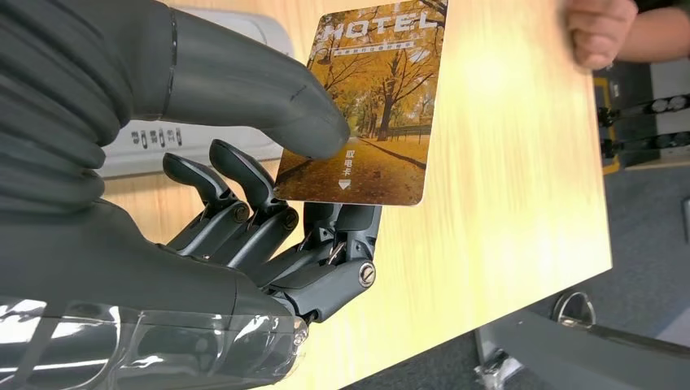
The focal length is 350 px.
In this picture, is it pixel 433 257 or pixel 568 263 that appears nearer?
pixel 433 257

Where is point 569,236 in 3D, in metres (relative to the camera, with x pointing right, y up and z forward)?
(0.265, -0.043, 0.408)

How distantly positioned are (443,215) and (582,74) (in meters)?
0.30

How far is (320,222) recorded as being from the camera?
12.7 centimetres

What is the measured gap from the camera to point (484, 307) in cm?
32.4

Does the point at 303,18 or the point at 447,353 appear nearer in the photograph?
the point at 303,18

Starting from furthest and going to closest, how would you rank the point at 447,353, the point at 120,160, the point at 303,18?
the point at 447,353
the point at 303,18
the point at 120,160

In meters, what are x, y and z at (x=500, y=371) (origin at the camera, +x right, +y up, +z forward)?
(0.428, -0.473, 0.952)

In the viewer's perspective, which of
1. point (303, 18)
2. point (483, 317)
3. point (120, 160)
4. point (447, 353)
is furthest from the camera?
point (447, 353)

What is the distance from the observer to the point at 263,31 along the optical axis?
210mm

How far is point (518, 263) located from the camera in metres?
0.35

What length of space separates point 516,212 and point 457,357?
74.7 centimetres

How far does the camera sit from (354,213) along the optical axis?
0.12 meters

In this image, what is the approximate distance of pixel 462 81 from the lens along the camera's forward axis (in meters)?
0.33

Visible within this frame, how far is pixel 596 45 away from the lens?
399mm

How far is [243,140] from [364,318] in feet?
0.50

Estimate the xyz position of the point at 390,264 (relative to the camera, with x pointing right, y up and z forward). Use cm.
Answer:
(3.5, -5.0, 27.1)

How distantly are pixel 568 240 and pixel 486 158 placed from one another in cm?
16.9

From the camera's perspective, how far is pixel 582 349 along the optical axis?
2.976 feet

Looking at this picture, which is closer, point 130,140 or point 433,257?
point 130,140

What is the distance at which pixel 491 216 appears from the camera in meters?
0.34

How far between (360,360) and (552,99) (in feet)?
1.16

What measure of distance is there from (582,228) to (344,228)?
0.42 metres
